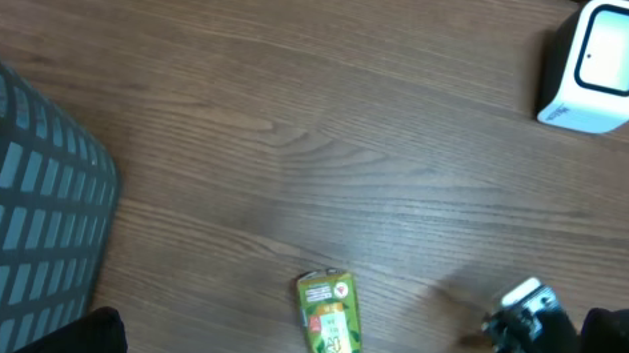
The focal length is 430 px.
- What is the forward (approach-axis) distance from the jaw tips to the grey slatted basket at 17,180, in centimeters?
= 15.5
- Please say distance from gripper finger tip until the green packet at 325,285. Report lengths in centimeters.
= 32.9
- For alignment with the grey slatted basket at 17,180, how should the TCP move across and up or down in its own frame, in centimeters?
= left by 19.3, then down by 3.9
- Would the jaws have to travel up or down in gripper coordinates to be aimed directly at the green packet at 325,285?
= down
